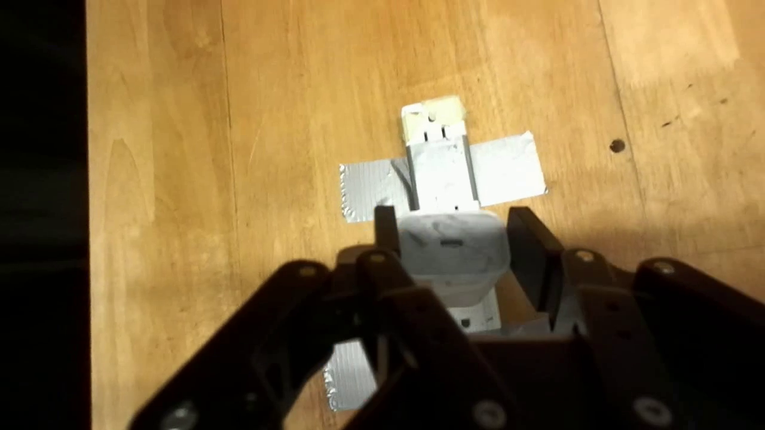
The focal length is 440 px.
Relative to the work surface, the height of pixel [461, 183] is 2.9 centimetres.
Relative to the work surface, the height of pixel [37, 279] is 2.3 centimetres.
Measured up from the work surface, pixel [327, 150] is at 0.0 centimetres.
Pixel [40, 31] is 1.9 centimetres above the work surface.
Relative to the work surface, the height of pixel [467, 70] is 0.0 centimetres.
